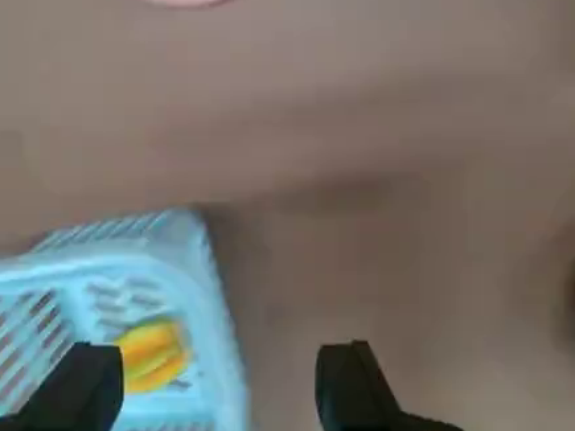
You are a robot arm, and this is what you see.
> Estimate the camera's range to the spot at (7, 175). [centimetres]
50.6
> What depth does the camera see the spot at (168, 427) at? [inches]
23.4
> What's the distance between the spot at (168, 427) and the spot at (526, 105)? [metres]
0.512
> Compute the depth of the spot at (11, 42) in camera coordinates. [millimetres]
456
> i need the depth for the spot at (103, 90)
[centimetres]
47.4
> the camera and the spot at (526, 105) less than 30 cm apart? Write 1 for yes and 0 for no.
0
